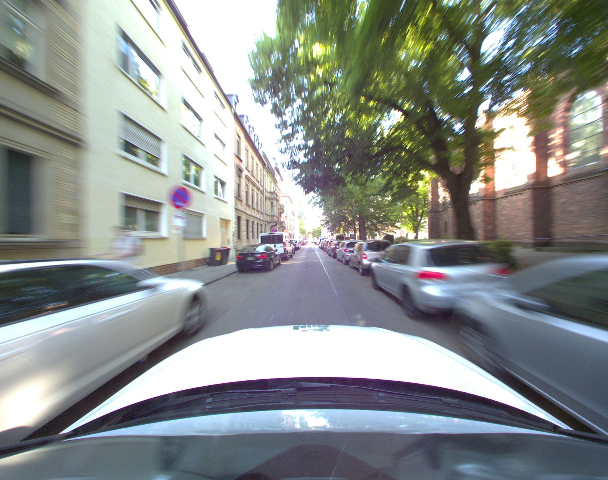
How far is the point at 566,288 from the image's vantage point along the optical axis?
1.83 metres

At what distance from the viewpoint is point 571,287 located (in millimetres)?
1804

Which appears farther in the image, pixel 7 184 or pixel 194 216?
pixel 194 216

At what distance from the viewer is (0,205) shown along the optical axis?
15.1 ft

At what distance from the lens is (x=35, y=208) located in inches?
208

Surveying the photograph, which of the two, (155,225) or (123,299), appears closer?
(123,299)

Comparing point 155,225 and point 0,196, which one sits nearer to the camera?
point 0,196

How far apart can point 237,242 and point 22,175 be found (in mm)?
14394

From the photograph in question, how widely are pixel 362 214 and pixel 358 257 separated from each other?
1923 cm

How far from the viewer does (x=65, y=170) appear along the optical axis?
5.81 meters

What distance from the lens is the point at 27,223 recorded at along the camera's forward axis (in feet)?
16.9

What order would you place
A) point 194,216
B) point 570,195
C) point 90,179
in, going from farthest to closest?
point 570,195, point 194,216, point 90,179

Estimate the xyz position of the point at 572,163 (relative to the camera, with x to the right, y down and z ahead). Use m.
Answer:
(18.71, -5.30, 16.12)

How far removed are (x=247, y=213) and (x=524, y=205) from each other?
23.6m

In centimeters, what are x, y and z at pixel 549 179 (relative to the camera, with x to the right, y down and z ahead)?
(1829, -444, 1721)

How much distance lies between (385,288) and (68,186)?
29.2 ft

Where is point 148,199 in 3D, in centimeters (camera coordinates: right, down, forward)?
(-621, -150, 884)

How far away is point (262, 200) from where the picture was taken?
101 ft

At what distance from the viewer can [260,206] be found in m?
29.1

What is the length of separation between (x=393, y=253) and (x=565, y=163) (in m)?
20.4

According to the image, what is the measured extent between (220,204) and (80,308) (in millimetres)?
14720

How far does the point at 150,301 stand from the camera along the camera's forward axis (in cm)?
277

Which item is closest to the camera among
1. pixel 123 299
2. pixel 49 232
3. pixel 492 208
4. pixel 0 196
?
pixel 123 299
